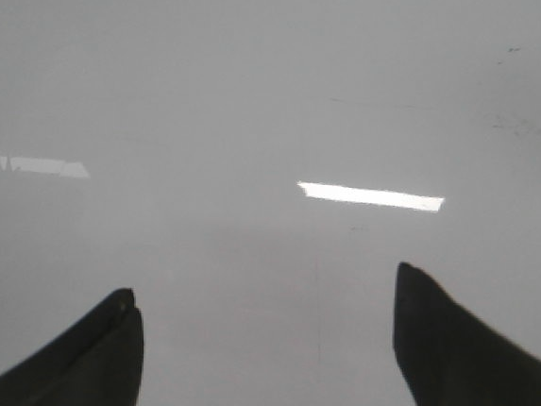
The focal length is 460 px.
Q: Give me the depth of the board at x=245, y=90.
A) 0.739 meters
B) 2.821 meters
C) 1.444 meters
D) 0.378 meters
A: D)
Q: What is the Euclidean distance between the board at x=245, y=90 and the surface at x=483, y=404?
A) 0.887 meters
B) 0.331 meters
C) 0.203 meters
D) 0.542 meters
A: B)
Q: Determine whether the surface at x=346, y=243 is positioned at a distance of less than 0.3 meters from the camera.
A) Yes
B) No
A: B)
Q: Which lies at a shorter distance from the camera: the surface at x=127, y=238 or the surface at x=483, y=404?
A) the surface at x=127, y=238
B) the surface at x=483, y=404
A: B)
